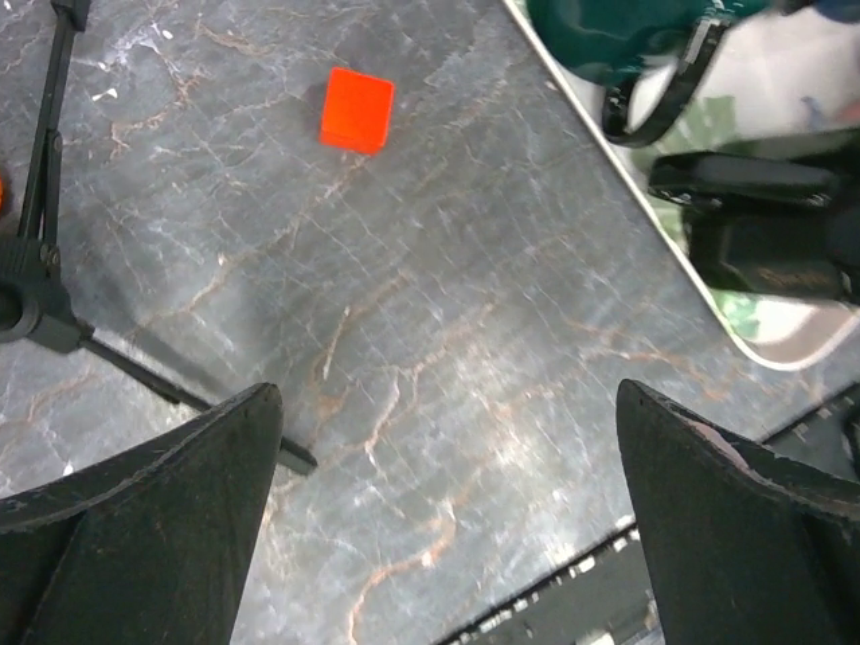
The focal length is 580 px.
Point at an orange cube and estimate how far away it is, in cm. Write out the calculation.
Pixel: (359, 94)
Opposite edges: (349, 150), (364, 76)
Span in the image = sqrt((364 - 349)**2 + (150 - 76)**2) = 76 px
Real span ~ 2.9 cm
Depth = focal length * real span / span in the image = 580 * 2.9 / 76 = 22.1 cm
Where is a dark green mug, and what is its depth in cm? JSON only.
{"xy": [613, 39], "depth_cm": 23.4}
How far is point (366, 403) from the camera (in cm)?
26.6
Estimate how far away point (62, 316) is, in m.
0.195
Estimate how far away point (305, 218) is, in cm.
24.9
